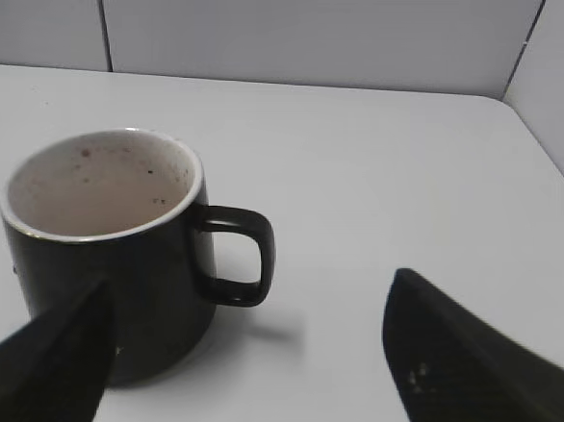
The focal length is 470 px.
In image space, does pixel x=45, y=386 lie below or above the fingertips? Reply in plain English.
Pixel x=45, y=386 appears below the fingertips in the 2D image.
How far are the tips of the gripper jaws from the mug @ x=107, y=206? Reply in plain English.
The fingertips are 0.147 metres from the mug.
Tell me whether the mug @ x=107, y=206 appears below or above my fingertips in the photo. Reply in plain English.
In the photo, the mug @ x=107, y=206 is above the fingertips.
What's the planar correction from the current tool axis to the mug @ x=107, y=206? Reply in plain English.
Go 0.073 metres left and 0.024 metres down.
